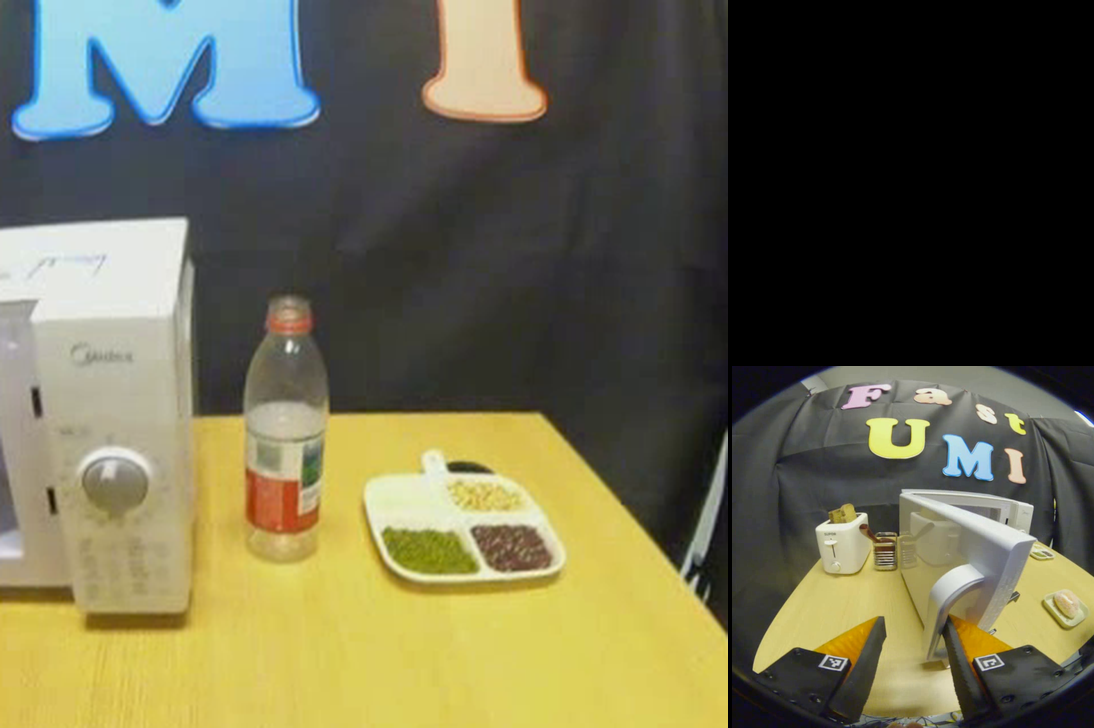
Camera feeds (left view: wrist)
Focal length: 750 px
What is the distance between the camera and the surface at 210,219?
Answer: Roughly 0.789m from the viewpoint.
Between the surface at 272,710 and the table at pixel 265,695, what's the distance?
Answer: Roughly 0.014m in a straight line.
how far behind the surface at 138,281, depth-wise, is the surface at 354,535?
Answer: By about 0.134m.
Estimate how far from the lens the table at pixel 265,695 is.
Answer: 0.391m.
What's the 3D distance the surface at 354,535 to the surface at 138,281?
Answer: Close to 0.290m.
how far is it the surface at 201,266 to the surface at 274,560
Answer: Somewhere around 0.416m.
What depth would a depth sensor at the camera report for the surface at 201,266?
Answer: 0.799m or so.
When you look at this picture and think about how far things are from the camera, which would you say is nearer, the surface at 272,710 or the surface at 310,588?
Answer: The nearer one is the surface at 272,710.
